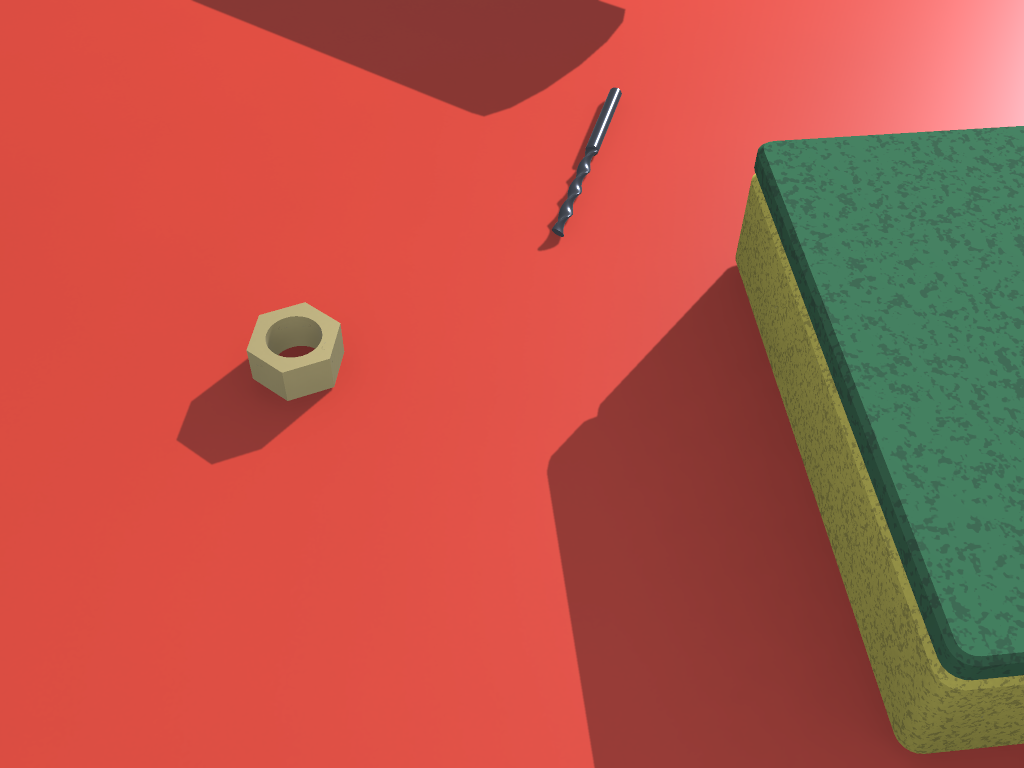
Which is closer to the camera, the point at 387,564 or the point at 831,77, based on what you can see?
the point at 387,564

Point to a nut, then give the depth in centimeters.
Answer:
[293,334], 23.8 centimeters

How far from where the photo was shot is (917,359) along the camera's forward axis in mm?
198

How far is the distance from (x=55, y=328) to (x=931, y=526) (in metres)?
0.170

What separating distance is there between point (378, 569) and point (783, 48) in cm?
18.1

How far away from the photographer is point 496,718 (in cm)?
19.0

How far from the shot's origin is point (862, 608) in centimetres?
19.6

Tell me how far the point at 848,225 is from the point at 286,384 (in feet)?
0.353

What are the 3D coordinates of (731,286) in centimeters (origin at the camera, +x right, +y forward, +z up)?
(4.6, 25.3, 2.0)

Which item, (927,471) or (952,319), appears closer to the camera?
(927,471)

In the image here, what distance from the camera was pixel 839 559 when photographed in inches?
8.09

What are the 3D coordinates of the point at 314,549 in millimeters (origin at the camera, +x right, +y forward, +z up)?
(-34, 210, -29)

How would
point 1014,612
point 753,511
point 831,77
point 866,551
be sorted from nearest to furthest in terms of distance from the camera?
point 1014,612, point 866,551, point 753,511, point 831,77

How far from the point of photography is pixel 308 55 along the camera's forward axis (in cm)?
30.5

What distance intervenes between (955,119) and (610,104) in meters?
0.083

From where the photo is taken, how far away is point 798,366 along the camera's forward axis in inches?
8.63

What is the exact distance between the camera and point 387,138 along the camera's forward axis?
0.284m

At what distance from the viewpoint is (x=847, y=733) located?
0.620 feet
